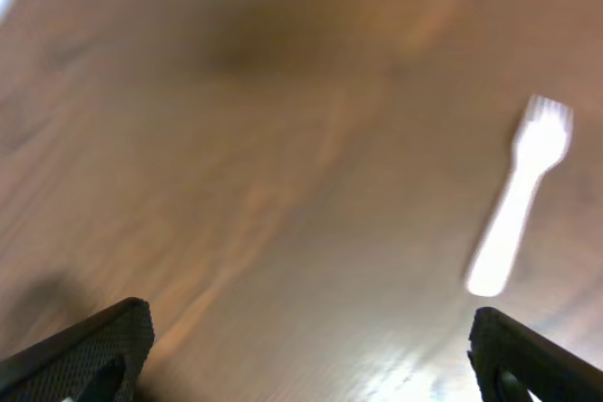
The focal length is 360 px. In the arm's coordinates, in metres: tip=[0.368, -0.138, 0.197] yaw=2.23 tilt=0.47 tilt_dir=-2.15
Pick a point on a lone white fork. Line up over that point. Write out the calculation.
Lone white fork: pixel (518, 207)
Spot straight below the gripper: (349, 245)
Error right in the image ≈ 0.129 m
Error up in the image ≈ 0.033 m
Image right, in the arm's axes = (cos(yaw), sin(yaw)) = (cos(2.23), sin(2.23)) = (-0.612, 0.790)
Image up, in the arm's axes = (-sin(yaw), cos(yaw)) = (-0.790, -0.612)
Move = error right × image right + error up × image up = 0.129 × (-0.612, 0.790) + 0.033 × (-0.790, -0.612) = (-0.105, 0.082) m
Goal = tip + move = (0.368, -0.138) + (-0.105, 0.082) = (0.263, -0.056) m
Length of the move = √((-0.105)² + 0.082²) = 0.133 m
Lined up before the move (within 0.02 m)? 0.133 ≥ 0.02, so no
